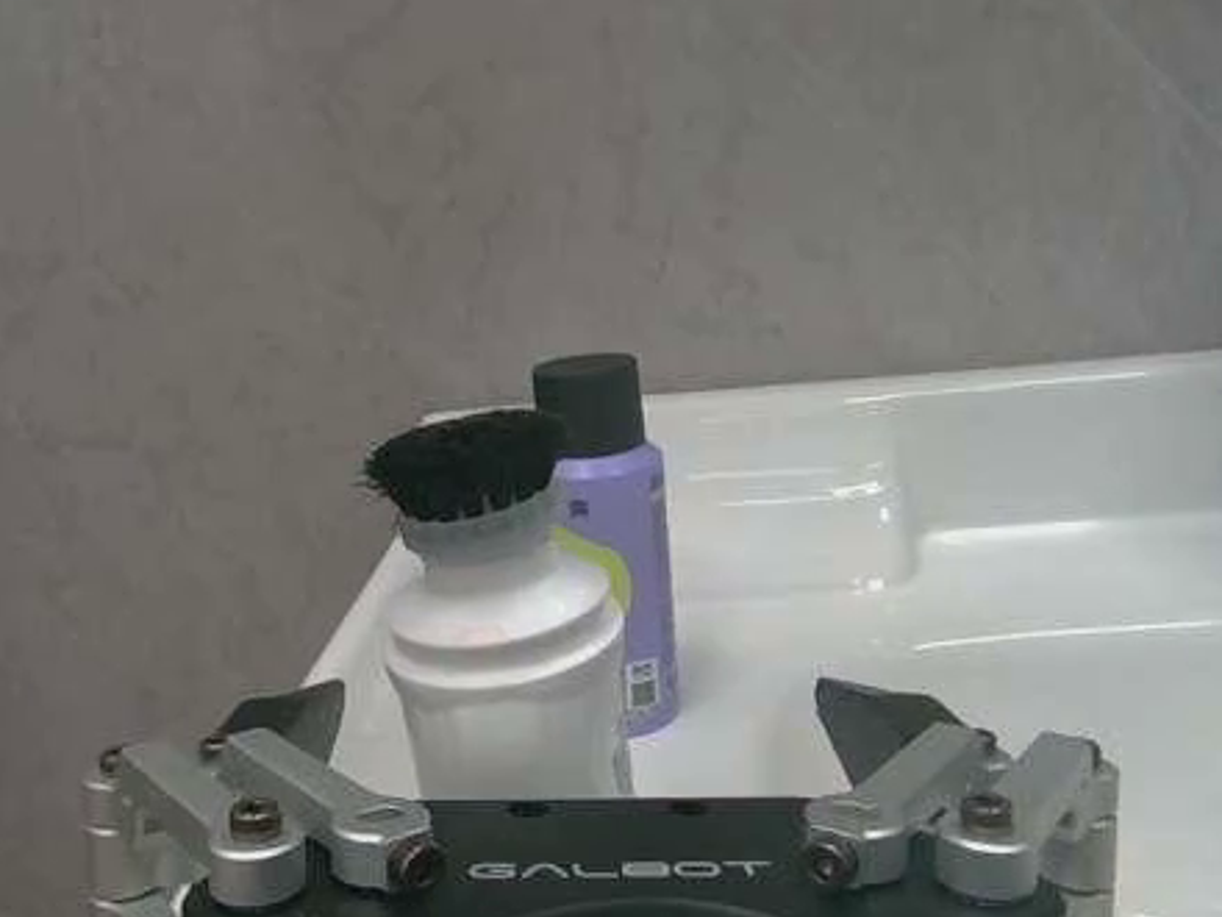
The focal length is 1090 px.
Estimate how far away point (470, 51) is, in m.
0.476
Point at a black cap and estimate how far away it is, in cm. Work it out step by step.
Pixel: (587, 390)
Edge pixels: (583, 357), (594, 457)
Apparent size = √((594 − 583)² + (457 − 357)²) = 101 px
True size ≈ 3.0 cm
Distance from the camera = focal length × true size / apparent size = 1090 × 3.0 / 101 = 32.4 cm
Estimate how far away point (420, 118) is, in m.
0.487
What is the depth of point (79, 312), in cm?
53.0
